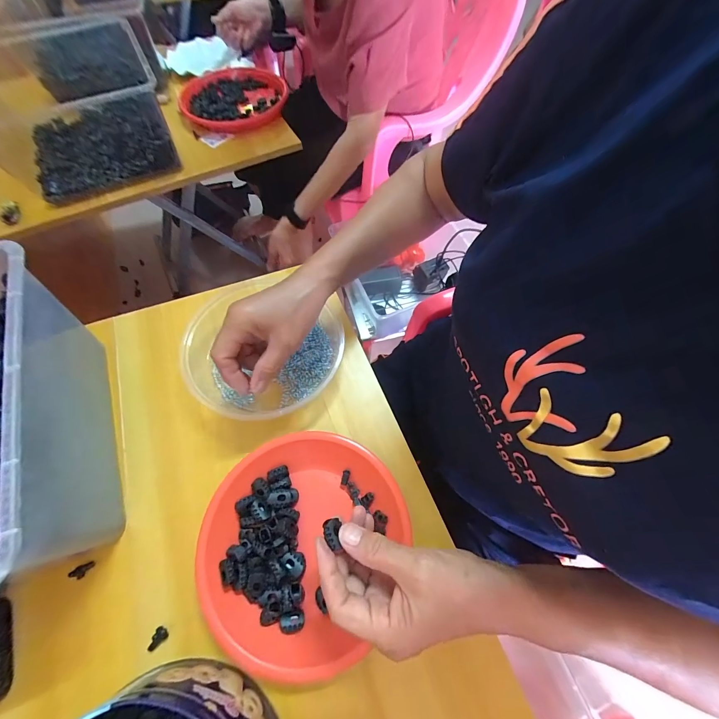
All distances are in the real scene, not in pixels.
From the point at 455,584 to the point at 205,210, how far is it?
4.145 ft

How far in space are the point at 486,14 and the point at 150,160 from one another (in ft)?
2.568

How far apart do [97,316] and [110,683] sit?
3.699ft

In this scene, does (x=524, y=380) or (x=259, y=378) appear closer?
(x=524, y=380)

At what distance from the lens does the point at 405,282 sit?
85.9 cm

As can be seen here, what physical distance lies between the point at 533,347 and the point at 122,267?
1367 millimetres

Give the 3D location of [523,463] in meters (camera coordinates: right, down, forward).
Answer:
(0.121, 0.077, 0.229)

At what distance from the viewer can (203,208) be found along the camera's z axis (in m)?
1.079

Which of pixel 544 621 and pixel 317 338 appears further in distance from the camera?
pixel 317 338

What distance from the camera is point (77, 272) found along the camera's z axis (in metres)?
1.018

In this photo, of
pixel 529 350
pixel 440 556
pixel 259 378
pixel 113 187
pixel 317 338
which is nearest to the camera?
pixel 529 350

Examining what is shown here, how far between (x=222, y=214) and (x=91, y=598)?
115.7cm

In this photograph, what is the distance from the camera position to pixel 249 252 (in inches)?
40.35

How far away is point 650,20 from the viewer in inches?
5.66

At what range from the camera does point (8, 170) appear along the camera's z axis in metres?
0.524

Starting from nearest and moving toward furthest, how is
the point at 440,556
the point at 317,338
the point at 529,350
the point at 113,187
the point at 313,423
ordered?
the point at 529,350
the point at 440,556
the point at 313,423
the point at 317,338
the point at 113,187

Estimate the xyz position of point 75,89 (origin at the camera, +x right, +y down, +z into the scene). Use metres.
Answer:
(-0.652, -0.619, 0.709)

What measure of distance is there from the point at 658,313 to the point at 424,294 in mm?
712

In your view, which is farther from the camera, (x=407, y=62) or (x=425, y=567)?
(x=407, y=62)

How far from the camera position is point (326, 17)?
0.593 metres

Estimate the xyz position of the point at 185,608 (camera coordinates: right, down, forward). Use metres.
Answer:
(-0.161, 0.231, 0.287)

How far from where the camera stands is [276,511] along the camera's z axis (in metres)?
0.312

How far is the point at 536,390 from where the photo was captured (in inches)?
7.64
